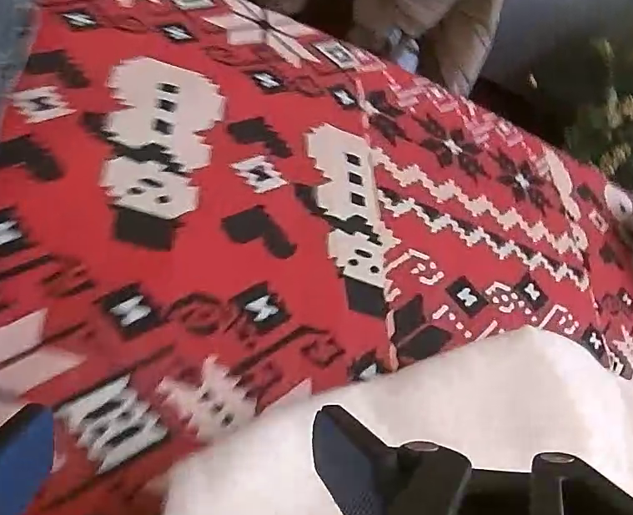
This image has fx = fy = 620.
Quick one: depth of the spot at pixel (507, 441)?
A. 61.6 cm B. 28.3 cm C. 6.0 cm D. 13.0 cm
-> B
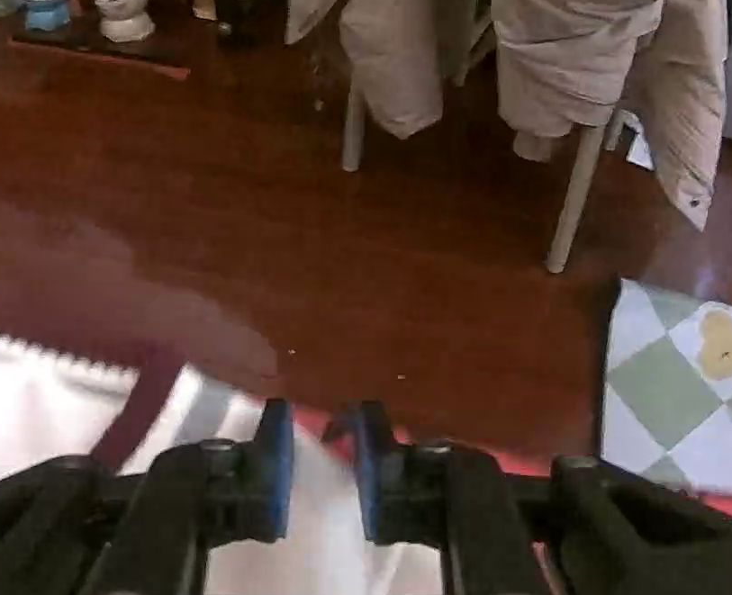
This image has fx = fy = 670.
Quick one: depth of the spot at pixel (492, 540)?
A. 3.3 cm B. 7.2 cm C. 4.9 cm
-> B
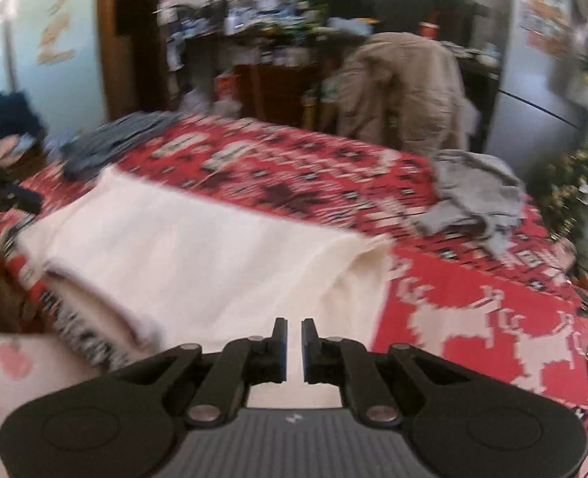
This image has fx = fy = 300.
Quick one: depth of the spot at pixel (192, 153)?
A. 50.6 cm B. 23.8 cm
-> A
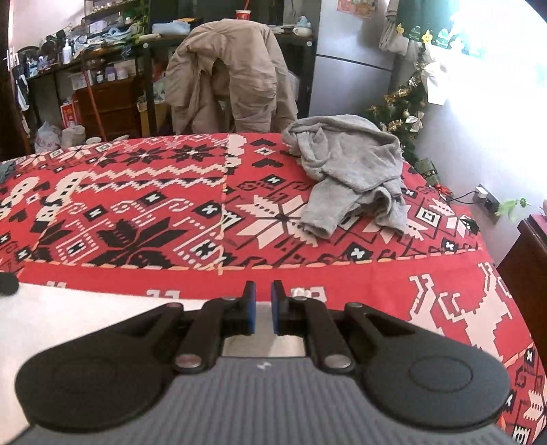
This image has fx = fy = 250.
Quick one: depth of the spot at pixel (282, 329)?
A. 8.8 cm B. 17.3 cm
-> A
